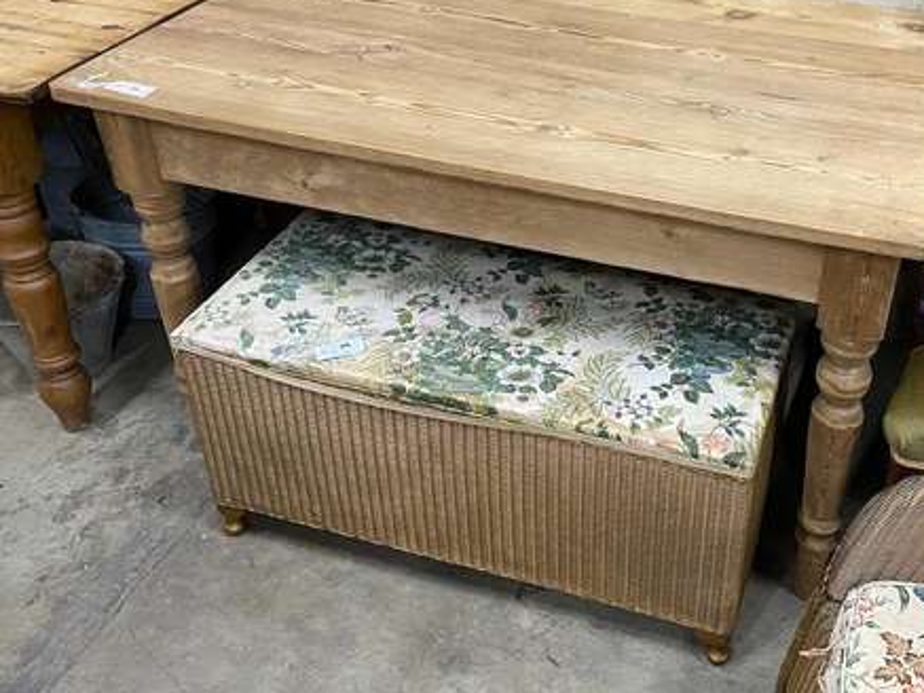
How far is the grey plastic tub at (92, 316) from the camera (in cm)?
216.2
